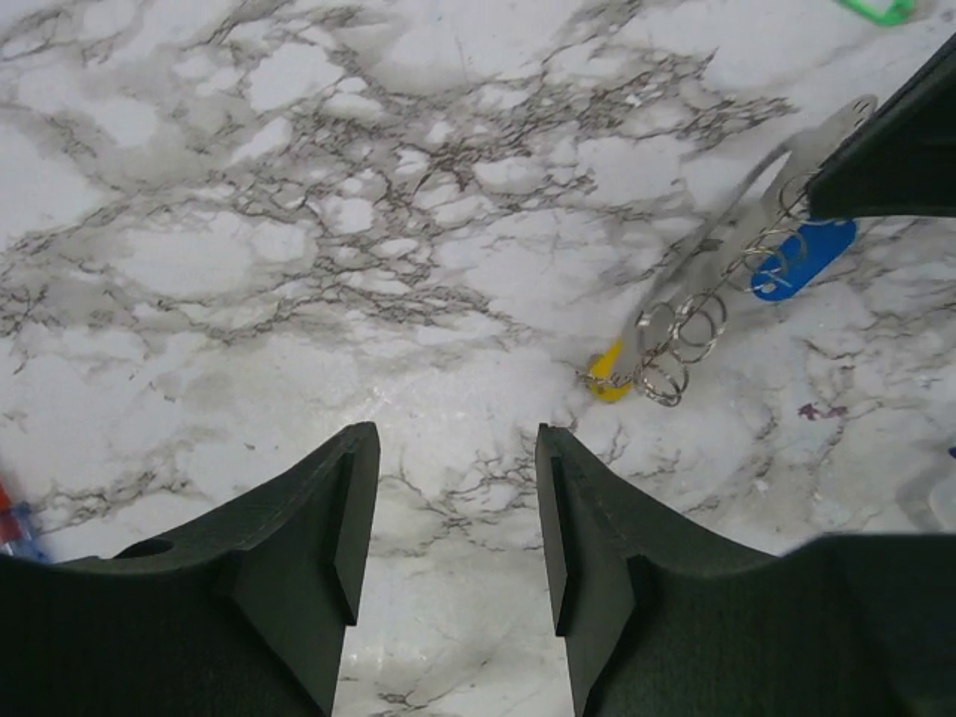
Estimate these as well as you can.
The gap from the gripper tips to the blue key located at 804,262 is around 0.169 m.
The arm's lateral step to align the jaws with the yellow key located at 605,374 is 0.072 m right.
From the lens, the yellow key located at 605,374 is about 0.311 m away.
